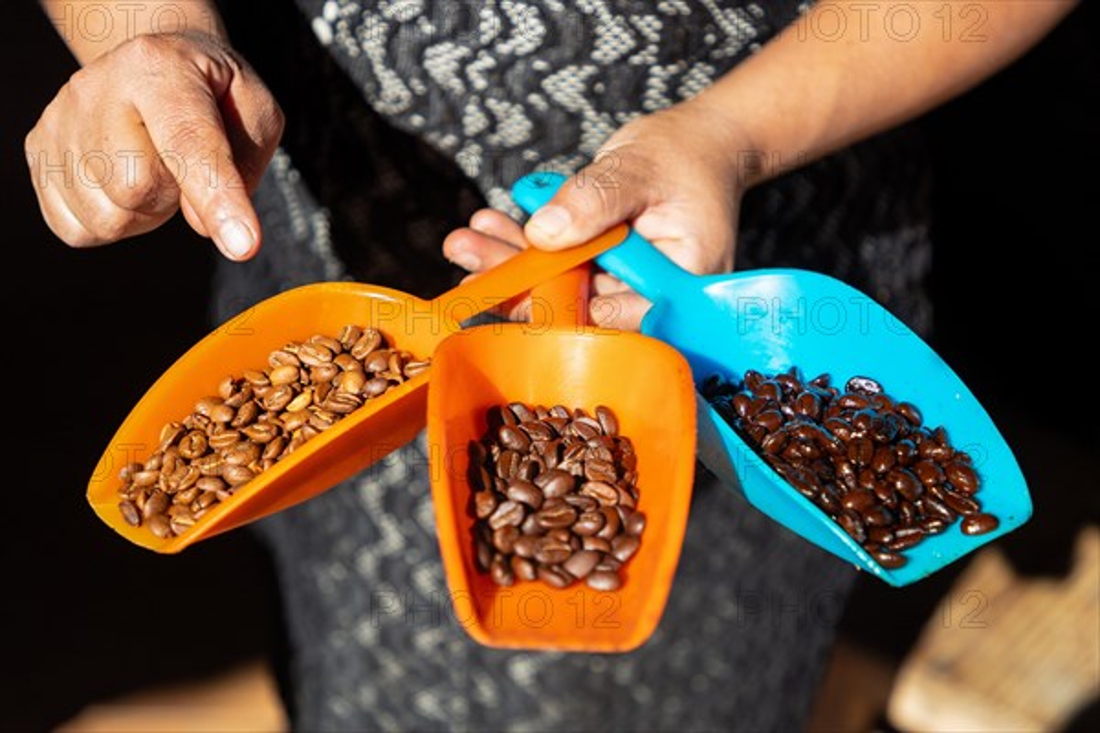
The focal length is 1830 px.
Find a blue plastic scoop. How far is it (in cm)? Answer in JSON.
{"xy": [816, 349], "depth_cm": 62.6}
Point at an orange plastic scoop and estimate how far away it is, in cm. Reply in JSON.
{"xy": [345, 433], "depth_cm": 55.3}
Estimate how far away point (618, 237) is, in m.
0.626
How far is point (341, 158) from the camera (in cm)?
66.9
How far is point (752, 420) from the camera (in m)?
0.588
